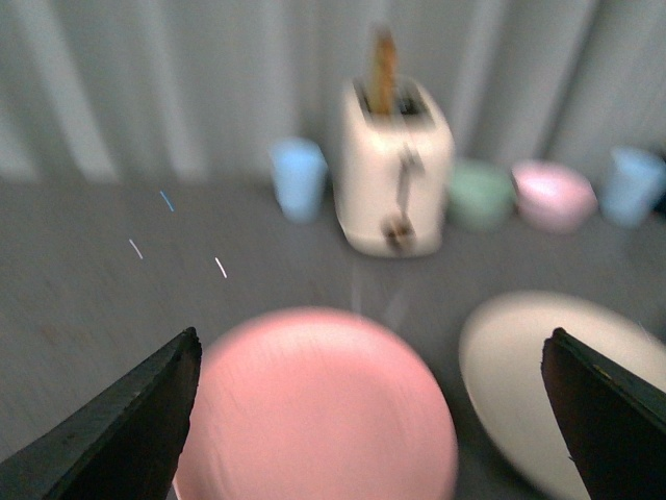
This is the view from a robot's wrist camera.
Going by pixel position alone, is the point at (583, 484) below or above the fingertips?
The point at (583, 484) appears below the fingertips in the picture.
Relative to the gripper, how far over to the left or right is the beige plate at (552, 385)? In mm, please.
About 42 mm right.
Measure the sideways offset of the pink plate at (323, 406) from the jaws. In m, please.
Probably 0.017 m left.
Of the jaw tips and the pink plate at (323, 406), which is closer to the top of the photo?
The jaw tips are closer to the top edge than the pink plate at (323, 406).
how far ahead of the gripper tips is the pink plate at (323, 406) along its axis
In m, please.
About 0.180 m.
